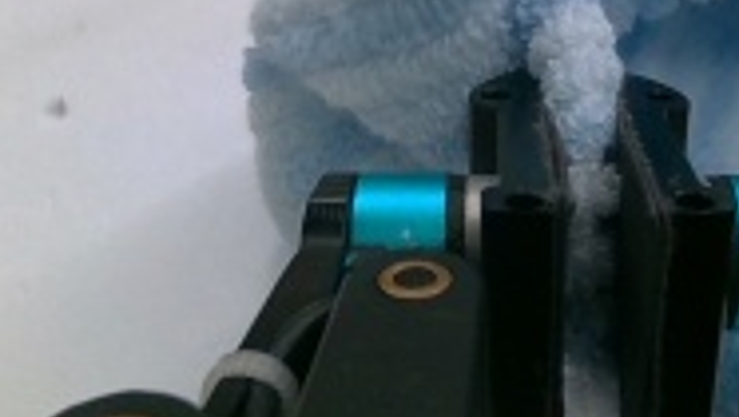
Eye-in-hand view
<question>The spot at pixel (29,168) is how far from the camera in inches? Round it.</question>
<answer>9 in</answer>
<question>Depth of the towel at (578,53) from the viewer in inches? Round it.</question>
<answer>4 in</answer>
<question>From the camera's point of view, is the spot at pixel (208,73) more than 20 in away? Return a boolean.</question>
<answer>false</answer>
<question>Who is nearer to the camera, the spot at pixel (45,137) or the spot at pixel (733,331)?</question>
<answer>the spot at pixel (733,331)</answer>
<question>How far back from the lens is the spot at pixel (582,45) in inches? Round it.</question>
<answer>4 in</answer>
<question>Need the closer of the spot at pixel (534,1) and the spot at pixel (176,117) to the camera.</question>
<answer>the spot at pixel (534,1)</answer>
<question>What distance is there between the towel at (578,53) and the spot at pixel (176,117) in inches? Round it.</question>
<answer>6 in</answer>
